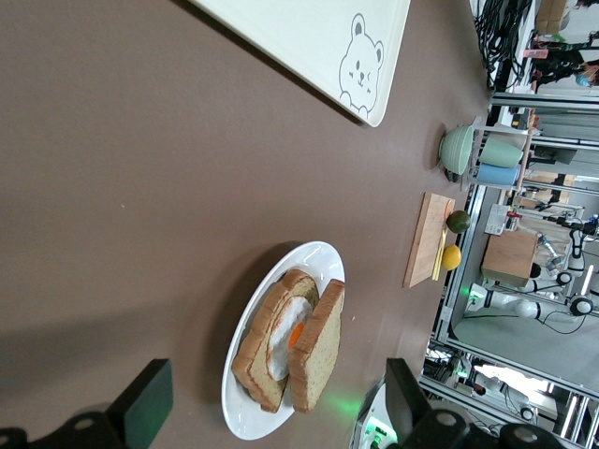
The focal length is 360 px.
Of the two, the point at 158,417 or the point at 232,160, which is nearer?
the point at 158,417

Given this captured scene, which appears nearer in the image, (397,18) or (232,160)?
(232,160)

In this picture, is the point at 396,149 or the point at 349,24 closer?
the point at 349,24

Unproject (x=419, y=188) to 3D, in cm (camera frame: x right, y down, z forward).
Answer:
(26.4, -9.1, 81.7)

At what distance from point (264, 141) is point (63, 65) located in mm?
170

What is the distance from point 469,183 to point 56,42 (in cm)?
127.4

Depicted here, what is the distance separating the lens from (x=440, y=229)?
1049 millimetres

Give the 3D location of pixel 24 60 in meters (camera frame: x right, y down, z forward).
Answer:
(-0.132, -0.080, 0.171)

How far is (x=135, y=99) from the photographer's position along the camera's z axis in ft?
0.720

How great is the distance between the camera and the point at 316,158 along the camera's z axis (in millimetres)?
413

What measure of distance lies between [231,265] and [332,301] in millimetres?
125

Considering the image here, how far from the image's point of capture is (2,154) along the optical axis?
17.2 cm

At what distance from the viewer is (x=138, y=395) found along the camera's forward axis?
12.1 centimetres

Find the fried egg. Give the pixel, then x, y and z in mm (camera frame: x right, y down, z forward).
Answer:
(282, 338), at (-21, 112, 370)

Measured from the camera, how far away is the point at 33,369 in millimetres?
206

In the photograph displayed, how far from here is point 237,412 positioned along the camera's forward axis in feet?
1.153

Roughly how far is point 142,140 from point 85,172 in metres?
0.041

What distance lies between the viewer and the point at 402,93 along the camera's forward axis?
0.593 meters
